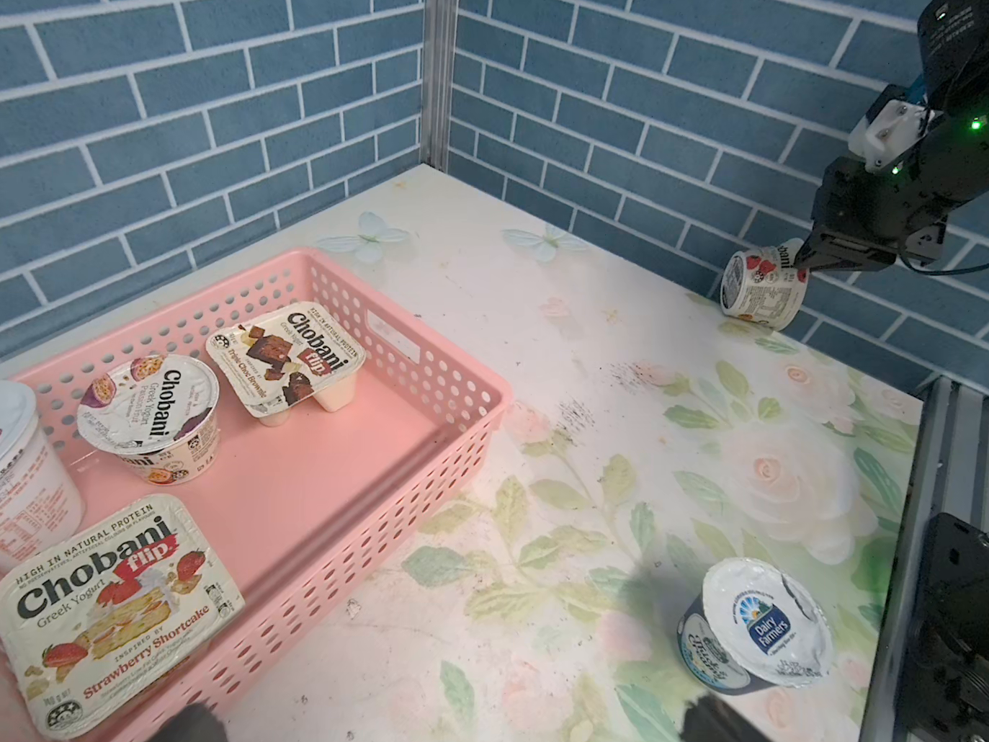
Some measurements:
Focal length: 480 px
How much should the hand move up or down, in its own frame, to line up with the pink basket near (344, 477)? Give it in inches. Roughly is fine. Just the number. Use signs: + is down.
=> 5
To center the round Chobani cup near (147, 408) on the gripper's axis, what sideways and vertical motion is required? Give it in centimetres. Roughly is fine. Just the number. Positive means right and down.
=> [-22, 6]
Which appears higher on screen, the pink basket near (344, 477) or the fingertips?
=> the pink basket near (344, 477)
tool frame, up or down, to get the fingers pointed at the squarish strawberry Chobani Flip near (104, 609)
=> down
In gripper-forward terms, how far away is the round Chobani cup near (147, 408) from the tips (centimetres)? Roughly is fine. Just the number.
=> 26
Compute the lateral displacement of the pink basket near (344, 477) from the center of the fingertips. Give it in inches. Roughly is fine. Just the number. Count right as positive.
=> -3
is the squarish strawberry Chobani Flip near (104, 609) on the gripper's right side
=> no
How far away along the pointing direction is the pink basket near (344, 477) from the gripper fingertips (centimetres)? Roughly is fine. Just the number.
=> 27
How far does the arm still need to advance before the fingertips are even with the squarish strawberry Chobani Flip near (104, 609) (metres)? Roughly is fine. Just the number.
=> 0.14
